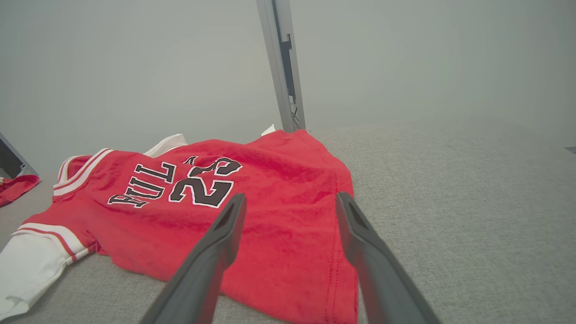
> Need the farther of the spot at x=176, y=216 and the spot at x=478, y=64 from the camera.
When the spot at x=176, y=216 and the spot at x=478, y=64 are compared by camera distance, the farther is the spot at x=478, y=64.
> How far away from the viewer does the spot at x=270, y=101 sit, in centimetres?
The distance between the camera and the spot at x=270, y=101 comes out to 63.9 cm.
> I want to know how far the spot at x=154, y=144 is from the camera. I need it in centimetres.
Relative to the camera, the spot at x=154, y=144 sits at a depth of 72.3 cm.
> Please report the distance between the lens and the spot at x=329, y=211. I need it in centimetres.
From the viewpoint of this photo, the spot at x=329, y=211 is 20.6 cm away.
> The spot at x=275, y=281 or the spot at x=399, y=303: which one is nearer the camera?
Depth-wise, of the spot at x=275, y=281 and the spot at x=399, y=303, the nearer is the spot at x=399, y=303.
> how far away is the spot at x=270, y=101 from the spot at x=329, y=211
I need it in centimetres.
The straight-line distance between the spot at x=329, y=211 and the spot at x=270, y=101 is 51.0 cm.
